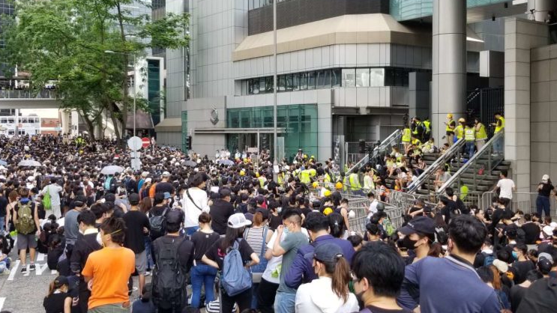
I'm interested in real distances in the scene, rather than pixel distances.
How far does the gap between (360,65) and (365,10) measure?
3144 millimetres

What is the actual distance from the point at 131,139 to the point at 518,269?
17.3 m

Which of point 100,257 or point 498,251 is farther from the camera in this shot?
point 498,251

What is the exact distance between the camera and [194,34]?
163ft

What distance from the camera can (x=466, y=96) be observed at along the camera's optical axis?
93.9ft

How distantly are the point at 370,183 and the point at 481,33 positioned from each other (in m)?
23.7

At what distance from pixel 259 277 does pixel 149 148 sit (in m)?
38.8

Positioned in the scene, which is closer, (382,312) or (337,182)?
(382,312)

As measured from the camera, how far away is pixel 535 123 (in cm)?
2279

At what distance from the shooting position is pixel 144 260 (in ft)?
33.5

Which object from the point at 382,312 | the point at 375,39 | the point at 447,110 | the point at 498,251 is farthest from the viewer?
the point at 375,39

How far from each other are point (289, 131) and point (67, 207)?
84.5ft

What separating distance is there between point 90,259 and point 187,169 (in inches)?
650

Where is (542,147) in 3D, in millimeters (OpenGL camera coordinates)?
(9074, 301, -22558)

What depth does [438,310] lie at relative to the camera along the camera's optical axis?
4641mm

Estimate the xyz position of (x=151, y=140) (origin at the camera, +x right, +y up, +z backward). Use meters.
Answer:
(-10.71, 1.36, -54.11)

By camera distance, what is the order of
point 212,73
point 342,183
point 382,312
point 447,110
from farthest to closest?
point 212,73 → point 447,110 → point 342,183 → point 382,312

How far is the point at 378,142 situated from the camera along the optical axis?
33940 mm

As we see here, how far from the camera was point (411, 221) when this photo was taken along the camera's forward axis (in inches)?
242

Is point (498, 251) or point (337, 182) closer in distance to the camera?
point (498, 251)

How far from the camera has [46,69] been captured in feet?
159

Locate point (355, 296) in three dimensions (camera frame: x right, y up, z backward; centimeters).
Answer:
(66, -121, -559)

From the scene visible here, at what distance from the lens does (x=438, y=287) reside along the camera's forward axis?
15.3ft
